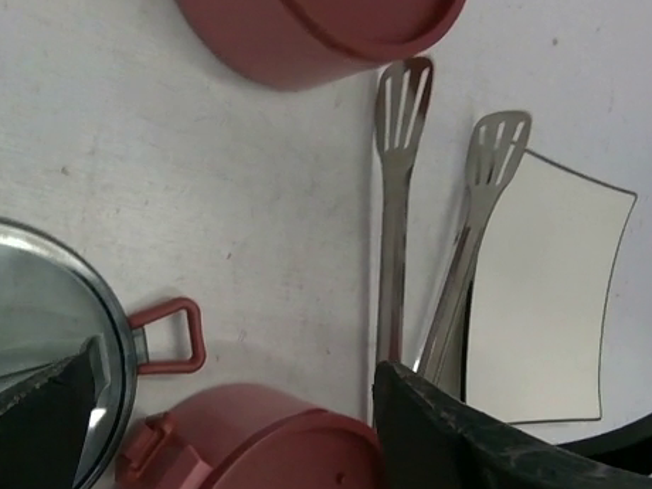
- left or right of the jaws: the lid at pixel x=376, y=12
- right
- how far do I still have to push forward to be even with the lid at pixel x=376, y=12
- 0.187 meters
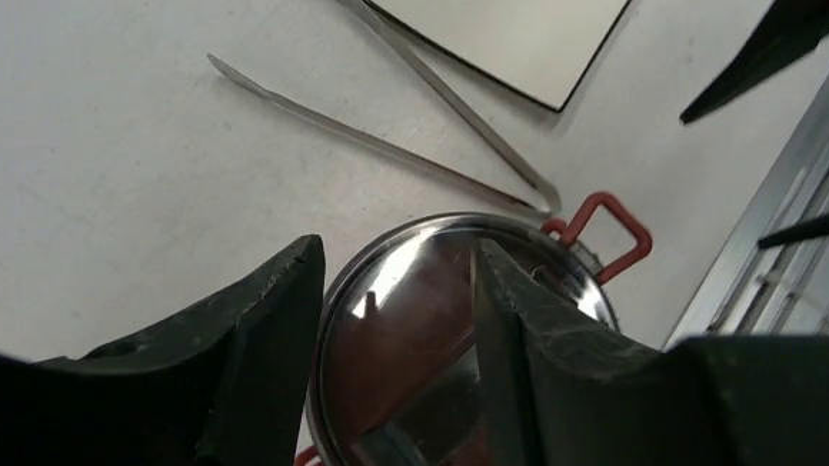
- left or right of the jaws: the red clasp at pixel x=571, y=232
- right
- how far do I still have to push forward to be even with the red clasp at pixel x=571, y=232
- 0.072 meters
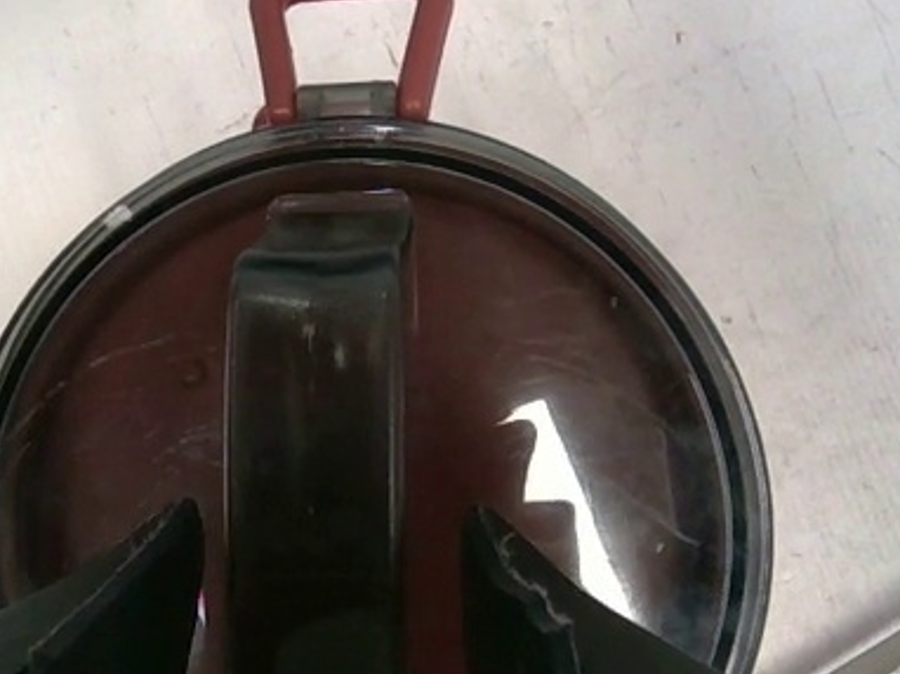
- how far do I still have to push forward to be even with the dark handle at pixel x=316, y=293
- 0.014 meters
